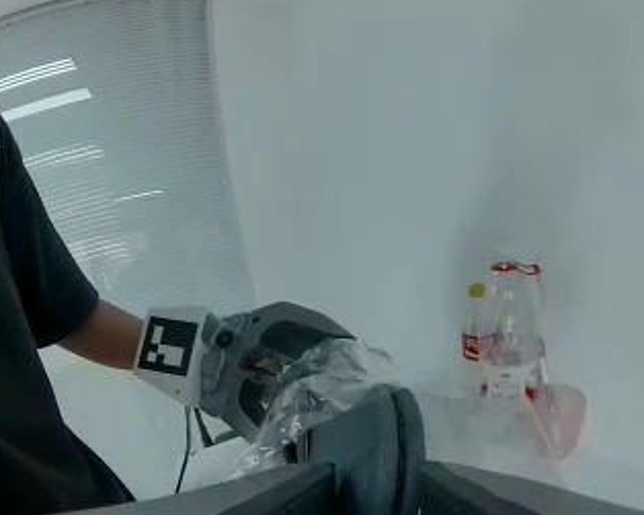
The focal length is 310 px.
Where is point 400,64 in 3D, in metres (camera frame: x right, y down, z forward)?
(0.137, -0.375, 0.551)

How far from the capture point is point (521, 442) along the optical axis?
0.363 meters

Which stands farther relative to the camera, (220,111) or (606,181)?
(220,111)

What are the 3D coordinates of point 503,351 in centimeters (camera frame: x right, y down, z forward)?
(26.7, 13.5, 39.1)

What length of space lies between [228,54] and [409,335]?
1.367 m

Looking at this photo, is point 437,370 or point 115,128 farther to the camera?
point 115,128

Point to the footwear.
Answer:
[368,481]

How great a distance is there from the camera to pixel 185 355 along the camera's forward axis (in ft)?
0.884

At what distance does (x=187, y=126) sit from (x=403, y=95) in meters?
1.045

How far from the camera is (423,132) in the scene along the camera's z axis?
53.0cm

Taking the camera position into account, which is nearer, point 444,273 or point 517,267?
point 517,267

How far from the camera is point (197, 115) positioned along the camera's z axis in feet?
4.235

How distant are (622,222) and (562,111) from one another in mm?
150

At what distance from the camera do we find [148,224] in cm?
125.8

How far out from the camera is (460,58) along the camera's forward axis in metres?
0.424

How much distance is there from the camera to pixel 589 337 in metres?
0.295

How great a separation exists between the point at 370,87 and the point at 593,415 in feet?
2.378

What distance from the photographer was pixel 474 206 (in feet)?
1.484
